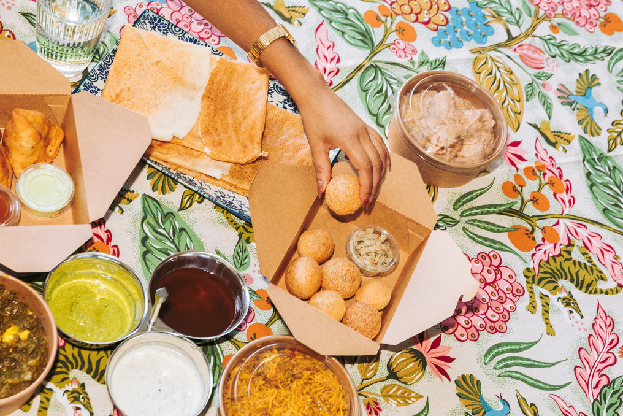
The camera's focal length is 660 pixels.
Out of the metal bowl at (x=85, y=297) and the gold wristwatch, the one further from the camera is the gold wristwatch.
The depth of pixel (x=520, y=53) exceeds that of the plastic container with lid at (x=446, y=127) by 18.1 centimetres.
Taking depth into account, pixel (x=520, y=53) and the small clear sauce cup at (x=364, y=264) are 46.5 centimetres apart.
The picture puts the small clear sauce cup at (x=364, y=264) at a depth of 78.0 centimetres.
